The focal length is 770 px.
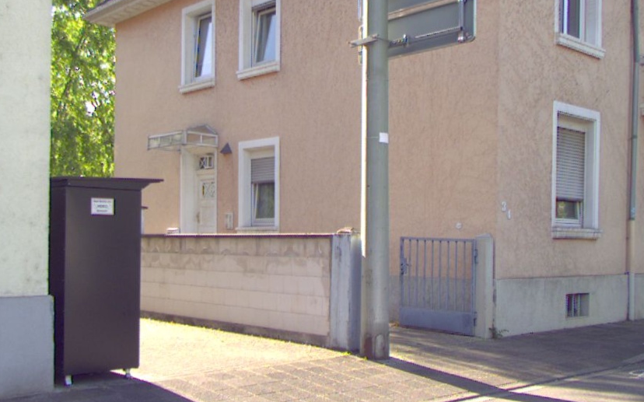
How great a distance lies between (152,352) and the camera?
919 cm

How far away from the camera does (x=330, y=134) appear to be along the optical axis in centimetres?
1503

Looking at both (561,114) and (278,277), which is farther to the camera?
(561,114)

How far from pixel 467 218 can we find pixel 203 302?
177 inches

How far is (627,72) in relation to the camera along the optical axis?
51.6 feet

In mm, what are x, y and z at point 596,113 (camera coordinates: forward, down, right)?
(14950, -1524, 5004)

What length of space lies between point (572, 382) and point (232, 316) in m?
4.91

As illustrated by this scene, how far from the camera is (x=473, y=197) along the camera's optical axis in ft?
42.2

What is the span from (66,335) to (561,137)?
32.7 feet

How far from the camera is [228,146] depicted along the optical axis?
56.1ft

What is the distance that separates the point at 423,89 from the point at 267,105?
3.98m

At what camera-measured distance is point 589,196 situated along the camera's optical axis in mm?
14993

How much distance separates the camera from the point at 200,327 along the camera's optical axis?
11.5 meters

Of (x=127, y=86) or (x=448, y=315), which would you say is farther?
(x=127, y=86)

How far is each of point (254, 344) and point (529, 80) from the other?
21.1ft

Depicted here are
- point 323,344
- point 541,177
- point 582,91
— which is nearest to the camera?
point 323,344

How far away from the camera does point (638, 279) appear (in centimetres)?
1575

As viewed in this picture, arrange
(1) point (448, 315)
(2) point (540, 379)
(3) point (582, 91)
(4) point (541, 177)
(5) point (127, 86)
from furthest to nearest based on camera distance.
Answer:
1. (5) point (127, 86)
2. (3) point (582, 91)
3. (4) point (541, 177)
4. (1) point (448, 315)
5. (2) point (540, 379)

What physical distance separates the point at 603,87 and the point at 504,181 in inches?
148

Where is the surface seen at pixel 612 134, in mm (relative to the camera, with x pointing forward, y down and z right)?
(15265, -1189, 5398)

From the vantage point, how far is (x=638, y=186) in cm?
1579

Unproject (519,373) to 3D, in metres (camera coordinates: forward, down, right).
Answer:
(9.40, 1.98, 2.33)

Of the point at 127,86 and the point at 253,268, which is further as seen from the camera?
the point at 127,86
